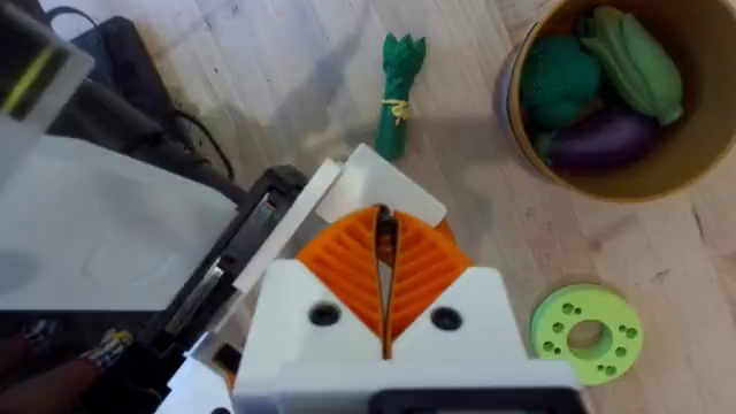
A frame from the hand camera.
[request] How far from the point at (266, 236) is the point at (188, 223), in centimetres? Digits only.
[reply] 3.3
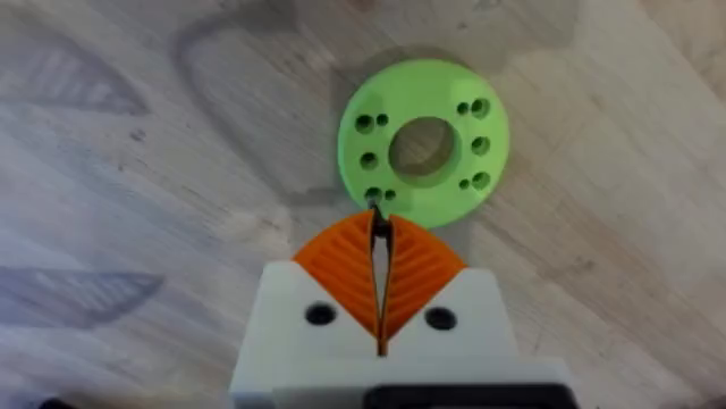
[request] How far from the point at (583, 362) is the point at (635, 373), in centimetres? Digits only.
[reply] 4.6
